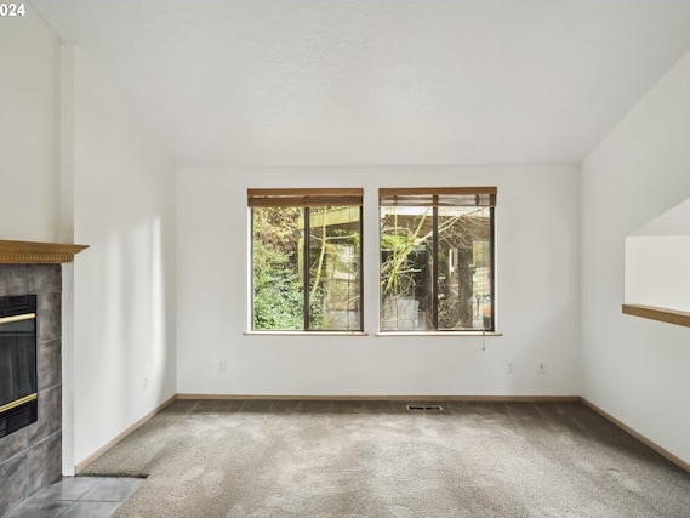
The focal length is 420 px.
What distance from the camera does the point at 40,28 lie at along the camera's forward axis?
2.56 m

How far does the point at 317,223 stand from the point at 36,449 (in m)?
2.79

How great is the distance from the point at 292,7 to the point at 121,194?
1939 millimetres

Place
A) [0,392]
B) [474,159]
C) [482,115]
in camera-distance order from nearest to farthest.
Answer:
[0,392] < [482,115] < [474,159]

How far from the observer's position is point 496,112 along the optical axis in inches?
128

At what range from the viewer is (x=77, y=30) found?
8.65ft

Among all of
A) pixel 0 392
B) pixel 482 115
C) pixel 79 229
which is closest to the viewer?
pixel 0 392

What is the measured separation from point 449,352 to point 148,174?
3228 millimetres

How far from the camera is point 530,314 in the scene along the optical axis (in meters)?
4.04

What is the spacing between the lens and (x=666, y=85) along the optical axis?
271 centimetres

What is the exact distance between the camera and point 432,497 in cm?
240

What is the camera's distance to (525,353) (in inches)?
159

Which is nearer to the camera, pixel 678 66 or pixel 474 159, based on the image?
pixel 678 66

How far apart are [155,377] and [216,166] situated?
2.08 meters

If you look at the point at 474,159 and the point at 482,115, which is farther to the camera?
the point at 474,159

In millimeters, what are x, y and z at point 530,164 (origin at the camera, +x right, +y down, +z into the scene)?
(1821, -927, 4034)

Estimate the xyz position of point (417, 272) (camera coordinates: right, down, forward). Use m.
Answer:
(0.75, 0.14, 4.24)

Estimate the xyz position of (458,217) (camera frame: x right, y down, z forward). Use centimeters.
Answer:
(116, -42, 420)

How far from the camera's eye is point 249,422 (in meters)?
3.58

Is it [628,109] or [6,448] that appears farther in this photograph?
[628,109]

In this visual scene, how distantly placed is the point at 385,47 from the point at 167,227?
2640 millimetres

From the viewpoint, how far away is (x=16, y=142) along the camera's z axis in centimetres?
243

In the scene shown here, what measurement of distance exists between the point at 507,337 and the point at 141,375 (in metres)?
3.35
